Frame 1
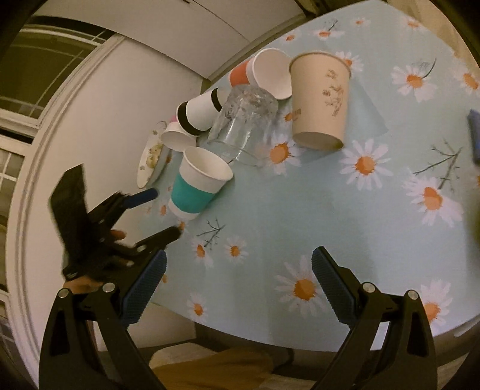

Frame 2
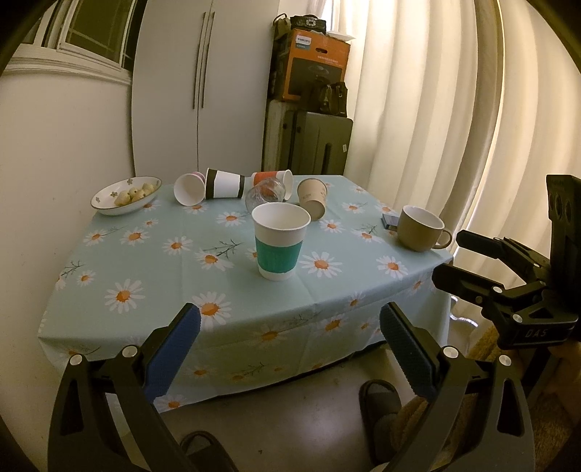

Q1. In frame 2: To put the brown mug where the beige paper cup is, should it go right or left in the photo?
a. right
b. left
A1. b. left

